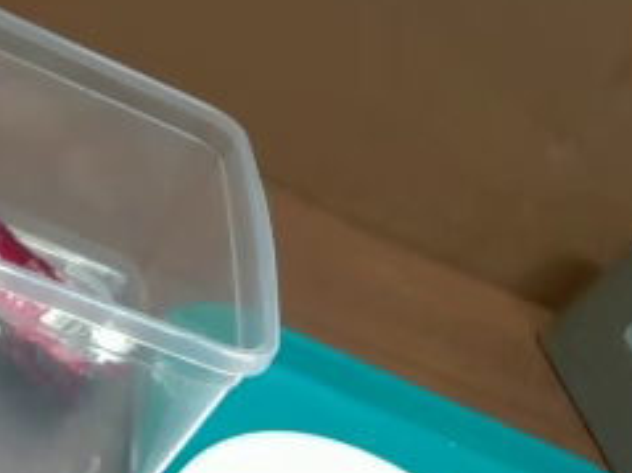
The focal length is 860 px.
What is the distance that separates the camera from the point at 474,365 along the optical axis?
1.902ft

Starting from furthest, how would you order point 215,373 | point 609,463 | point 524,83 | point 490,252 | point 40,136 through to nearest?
1. point 490,252
2. point 524,83
3. point 609,463
4. point 40,136
5. point 215,373

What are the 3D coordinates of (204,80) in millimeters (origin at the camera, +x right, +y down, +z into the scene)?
(-78, -109, 595)

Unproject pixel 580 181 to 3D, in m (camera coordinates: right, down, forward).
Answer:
(0.190, -0.041, 0.674)

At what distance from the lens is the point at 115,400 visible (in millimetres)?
254

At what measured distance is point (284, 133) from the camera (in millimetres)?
624

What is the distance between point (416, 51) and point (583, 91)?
12.3cm

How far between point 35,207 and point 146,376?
19.1 centimetres

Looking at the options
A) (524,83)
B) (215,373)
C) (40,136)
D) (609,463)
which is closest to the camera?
(215,373)

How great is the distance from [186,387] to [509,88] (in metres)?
0.439

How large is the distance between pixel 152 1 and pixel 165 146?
0.209m

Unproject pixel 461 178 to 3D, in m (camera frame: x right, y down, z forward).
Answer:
(0.104, -0.043, 0.662)

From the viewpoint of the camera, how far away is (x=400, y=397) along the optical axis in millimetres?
466

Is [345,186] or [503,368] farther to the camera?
[345,186]

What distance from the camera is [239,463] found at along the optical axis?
34.0 cm

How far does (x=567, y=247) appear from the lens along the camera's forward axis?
2.313 ft

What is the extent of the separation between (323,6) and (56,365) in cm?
39.4

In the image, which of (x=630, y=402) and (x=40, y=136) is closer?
(x=40, y=136)

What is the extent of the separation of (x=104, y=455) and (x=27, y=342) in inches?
2.33

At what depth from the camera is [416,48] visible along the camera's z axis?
60.3 cm

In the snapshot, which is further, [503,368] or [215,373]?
[503,368]

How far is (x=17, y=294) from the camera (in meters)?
0.221

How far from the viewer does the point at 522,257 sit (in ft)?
2.312
